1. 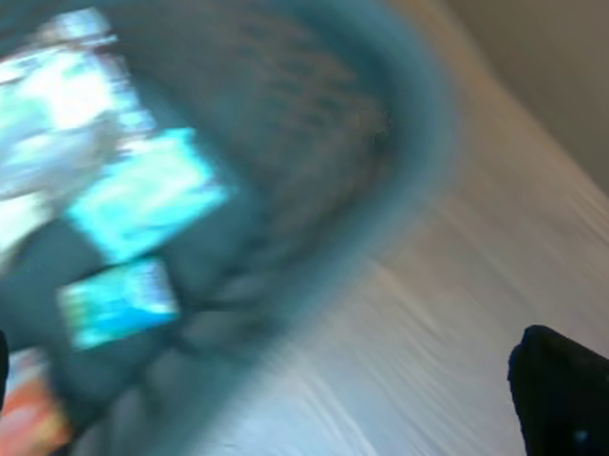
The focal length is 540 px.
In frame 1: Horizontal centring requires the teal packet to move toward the right.
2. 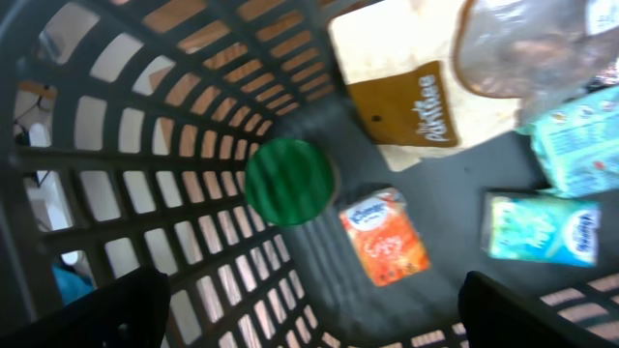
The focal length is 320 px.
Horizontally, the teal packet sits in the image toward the right.
